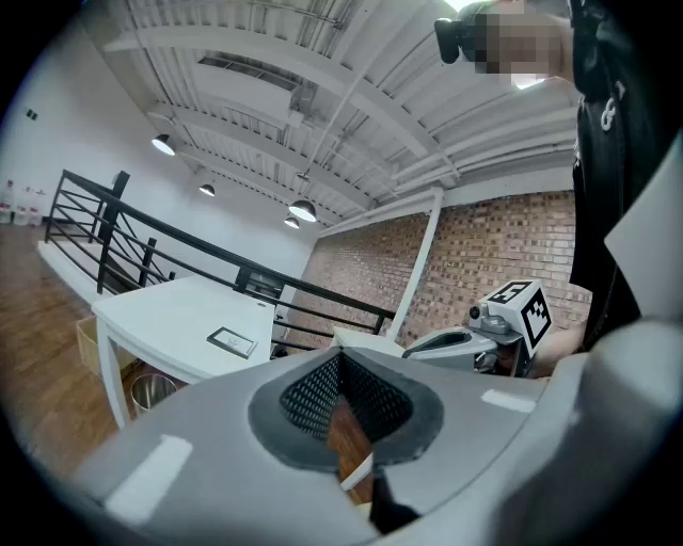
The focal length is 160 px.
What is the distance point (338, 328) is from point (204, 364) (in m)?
0.94

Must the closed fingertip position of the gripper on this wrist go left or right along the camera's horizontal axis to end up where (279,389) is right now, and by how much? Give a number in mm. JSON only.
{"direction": "left", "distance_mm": 35}

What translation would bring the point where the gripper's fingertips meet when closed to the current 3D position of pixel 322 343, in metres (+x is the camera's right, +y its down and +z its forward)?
(-0.367, 1.379, 2.838)

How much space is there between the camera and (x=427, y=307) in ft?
4.76

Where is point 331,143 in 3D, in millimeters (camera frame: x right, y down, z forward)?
(-148, -1896, 2027)

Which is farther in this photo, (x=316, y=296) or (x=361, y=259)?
(x=316, y=296)

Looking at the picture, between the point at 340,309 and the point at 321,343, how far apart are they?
32.48 inches

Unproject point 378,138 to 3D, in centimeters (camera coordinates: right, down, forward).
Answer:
(48.1, -172.6, 171.6)

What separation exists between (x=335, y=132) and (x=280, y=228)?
4.20 m

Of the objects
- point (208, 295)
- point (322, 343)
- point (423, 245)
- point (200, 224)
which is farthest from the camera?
point (200, 224)

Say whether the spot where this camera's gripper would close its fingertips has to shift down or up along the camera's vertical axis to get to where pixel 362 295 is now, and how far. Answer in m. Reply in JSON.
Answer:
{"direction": "down", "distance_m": 0.349}

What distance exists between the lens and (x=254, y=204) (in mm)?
4867

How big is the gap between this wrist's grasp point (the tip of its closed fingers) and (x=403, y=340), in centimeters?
169.2

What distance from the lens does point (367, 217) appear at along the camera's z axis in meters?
3.12

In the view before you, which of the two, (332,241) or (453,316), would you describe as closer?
(453,316)

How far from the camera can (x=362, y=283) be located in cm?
264.1

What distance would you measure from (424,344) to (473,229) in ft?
5.49

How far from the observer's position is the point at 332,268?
13.251 feet

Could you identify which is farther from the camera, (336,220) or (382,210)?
(336,220)

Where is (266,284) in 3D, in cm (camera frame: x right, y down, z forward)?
(-280.9, 51.8, 568.3)

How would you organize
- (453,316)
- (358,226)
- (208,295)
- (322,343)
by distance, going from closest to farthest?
(208,295) < (453,316) < (322,343) < (358,226)

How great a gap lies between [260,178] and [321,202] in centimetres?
181.6

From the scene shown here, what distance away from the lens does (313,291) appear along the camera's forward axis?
1.34 metres

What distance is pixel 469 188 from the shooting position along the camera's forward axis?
4.585 feet

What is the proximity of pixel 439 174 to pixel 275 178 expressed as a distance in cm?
392.4

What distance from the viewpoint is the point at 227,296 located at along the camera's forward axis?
33.07 inches

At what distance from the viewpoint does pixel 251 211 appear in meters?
4.86
